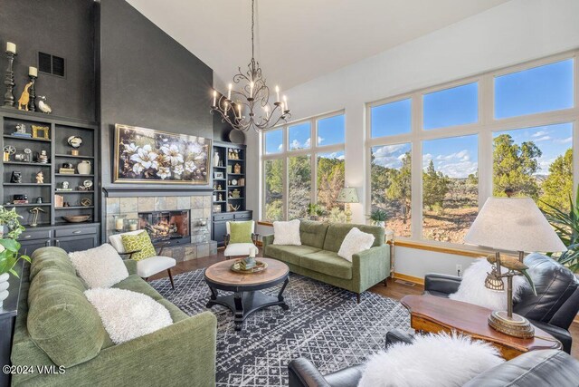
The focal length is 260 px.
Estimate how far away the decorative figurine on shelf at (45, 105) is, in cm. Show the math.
Edge pixels: (39, 95), (48, 114)
True size ≈ 32.6 cm
Size in pixels = √((48 − 39)² + (114 − 95)²) = 21 px
Depth = focal length × true size / size in pixels = 260 × 32.6 / 21 = 403.6 cm
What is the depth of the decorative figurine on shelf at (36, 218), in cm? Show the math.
Edge pixels: (37, 206), (37, 226)
True size ≈ 31.0 cm
Size in pixels = 226 − 206 = 20 px
Depth = focal length × true size / size in pixels = 260 × 31.0 / 20 = 403.0 cm
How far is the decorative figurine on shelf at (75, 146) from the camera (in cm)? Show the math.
Edge pixels: (74, 135), (74, 155)
True size ≈ 34.4 cm
Size in pixels = 155 − 135 = 20 px
Depth = focal length × true size / size in pixels = 260 × 34.4 / 20 = 447.2 cm
